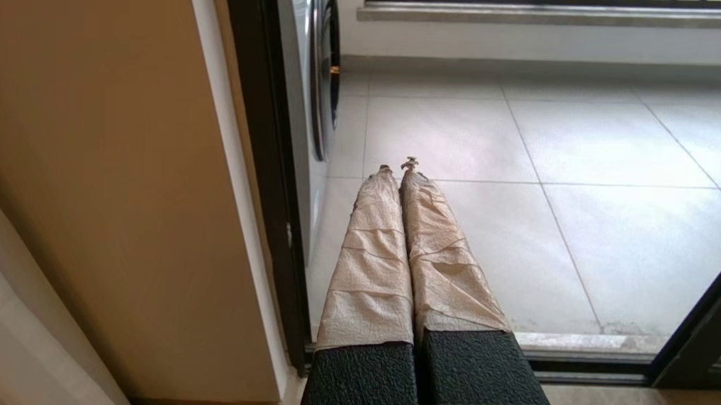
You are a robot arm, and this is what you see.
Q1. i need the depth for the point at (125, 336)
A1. 0.74 m

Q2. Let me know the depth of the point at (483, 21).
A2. 2.03 m

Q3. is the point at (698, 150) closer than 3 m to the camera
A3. yes

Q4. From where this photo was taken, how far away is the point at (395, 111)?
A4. 1.87 m

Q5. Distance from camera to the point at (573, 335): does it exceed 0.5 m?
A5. yes

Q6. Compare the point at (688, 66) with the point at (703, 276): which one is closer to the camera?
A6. the point at (703, 276)

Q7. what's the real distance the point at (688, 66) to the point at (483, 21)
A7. 0.98 m

